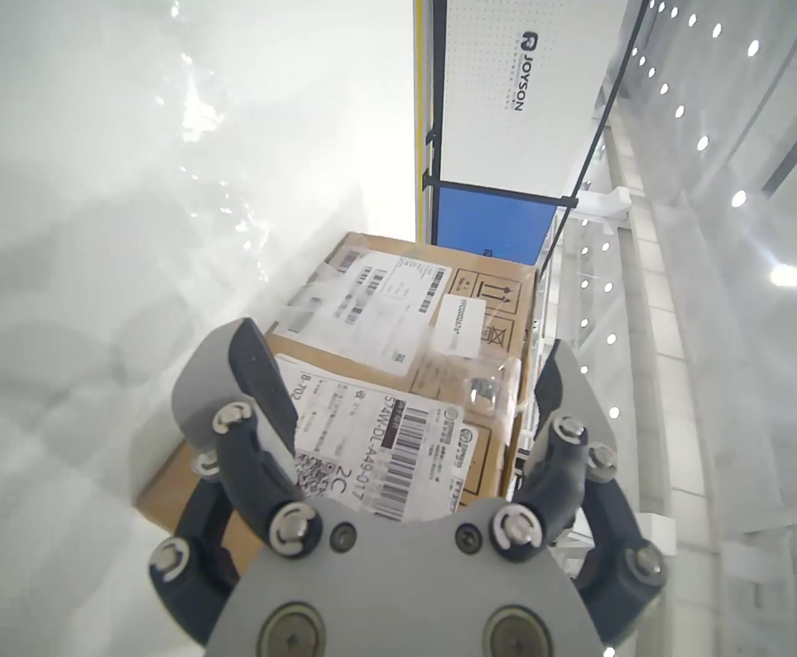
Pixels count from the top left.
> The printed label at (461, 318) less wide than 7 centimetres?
Yep
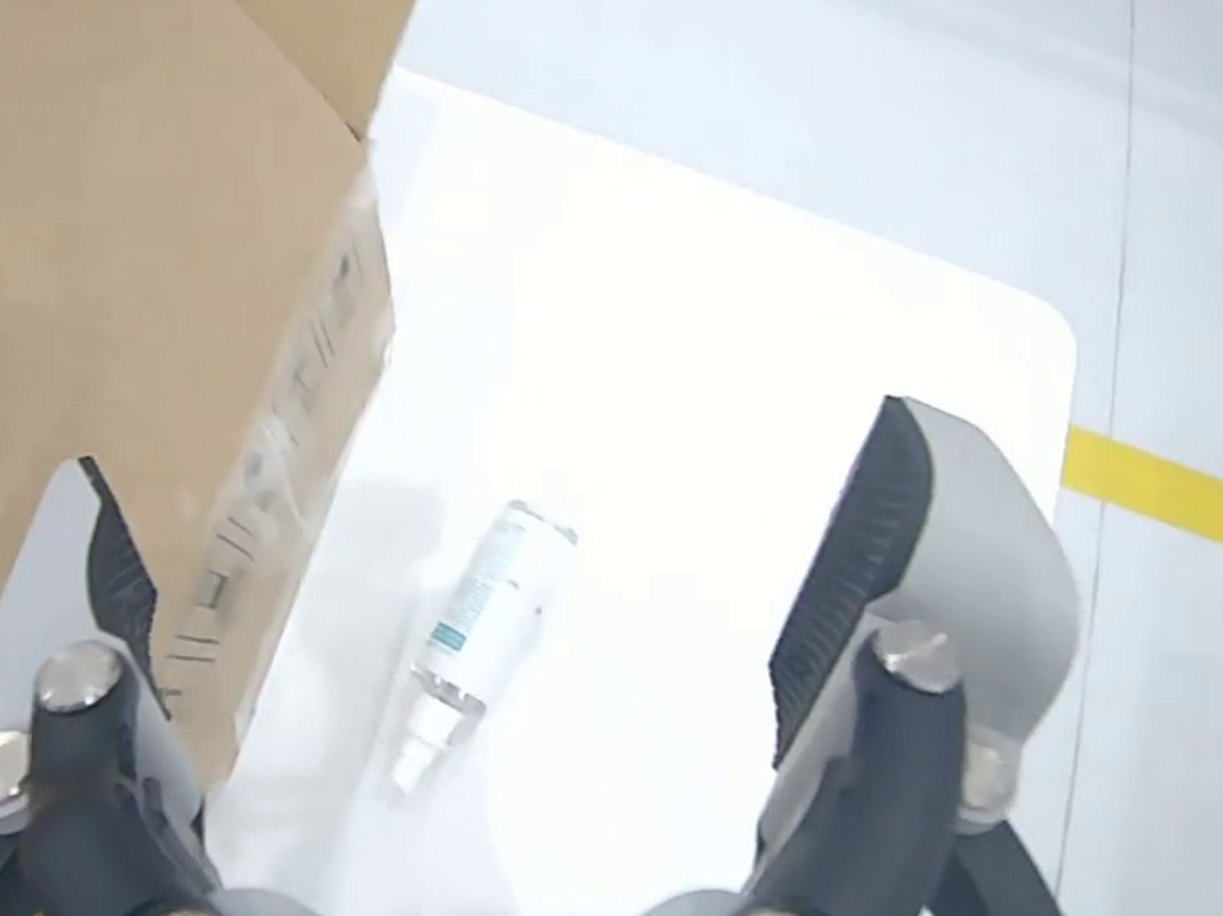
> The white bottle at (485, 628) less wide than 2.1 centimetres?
Nope
